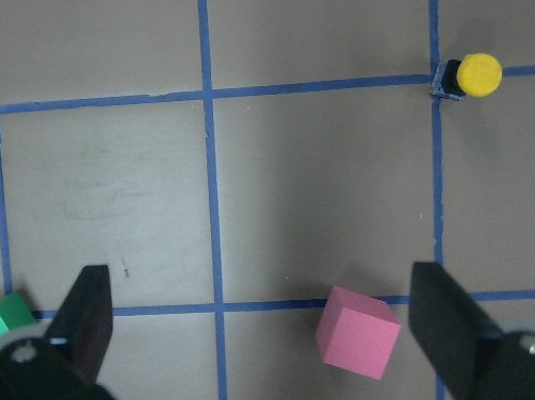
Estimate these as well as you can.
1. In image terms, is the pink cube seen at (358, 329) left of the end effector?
No.
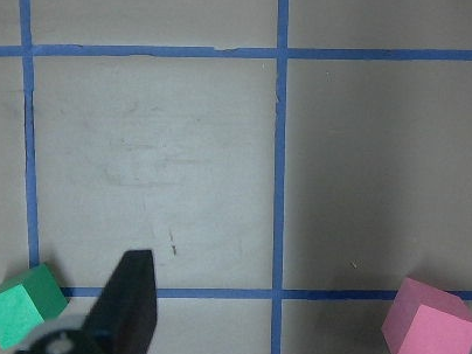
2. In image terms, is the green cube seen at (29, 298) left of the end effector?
Yes.
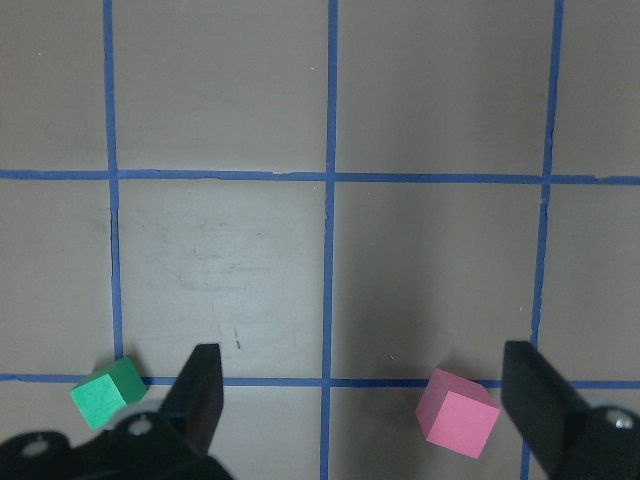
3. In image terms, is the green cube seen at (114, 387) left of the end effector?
Yes.
